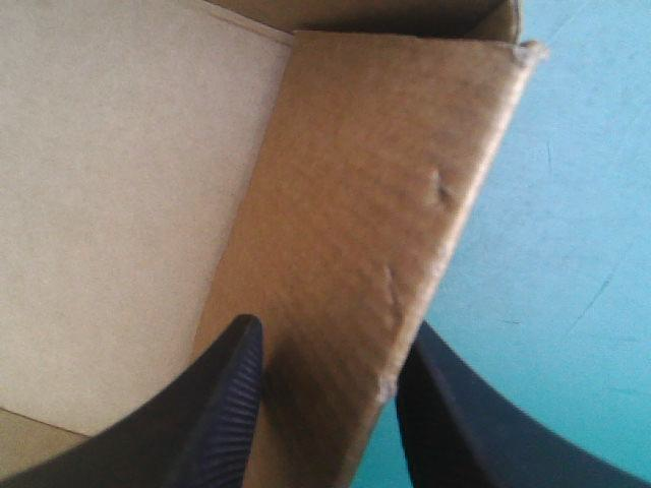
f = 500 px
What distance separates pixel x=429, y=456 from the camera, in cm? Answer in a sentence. Pixel x=429, y=456 is at a depth of 9.1 centimetres.
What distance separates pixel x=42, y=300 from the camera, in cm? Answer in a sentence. Pixel x=42, y=300 is at a depth of 19.4 centimetres.
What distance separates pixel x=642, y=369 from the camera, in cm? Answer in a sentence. Pixel x=642, y=369 is at a depth of 20.1 centimetres.
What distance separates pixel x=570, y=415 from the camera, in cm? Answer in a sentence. Pixel x=570, y=415 is at a depth of 20.4 centimetres.
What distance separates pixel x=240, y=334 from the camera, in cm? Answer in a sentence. Pixel x=240, y=334 is at a depth of 10.5 centimetres.
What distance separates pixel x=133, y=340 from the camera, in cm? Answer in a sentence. Pixel x=133, y=340 is at a depth of 19.7 centimetres.
